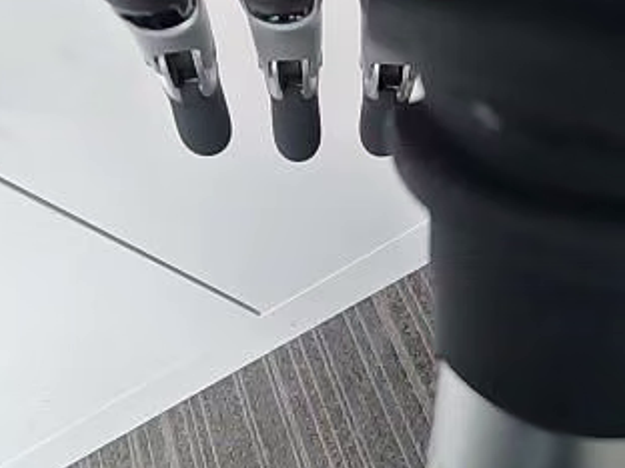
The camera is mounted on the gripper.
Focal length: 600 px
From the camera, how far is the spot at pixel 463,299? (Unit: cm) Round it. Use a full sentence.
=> The spot at pixel 463,299 lies at roughly 6 cm from the camera.
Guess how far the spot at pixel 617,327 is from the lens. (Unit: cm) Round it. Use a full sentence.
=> From where the picture was taken, the spot at pixel 617,327 is about 6 cm away.
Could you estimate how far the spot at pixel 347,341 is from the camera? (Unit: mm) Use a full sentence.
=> The spot at pixel 347,341 is at a depth of 632 mm.
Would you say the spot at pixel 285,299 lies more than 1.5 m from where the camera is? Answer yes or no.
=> No.
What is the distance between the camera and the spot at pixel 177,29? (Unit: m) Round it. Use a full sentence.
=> From the lens, the spot at pixel 177,29 is about 0.13 m away.
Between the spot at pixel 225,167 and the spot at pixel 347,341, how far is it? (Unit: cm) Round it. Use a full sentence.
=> Measured in 3D, the distance from the spot at pixel 347,341 to the spot at pixel 225,167 is 27 cm.
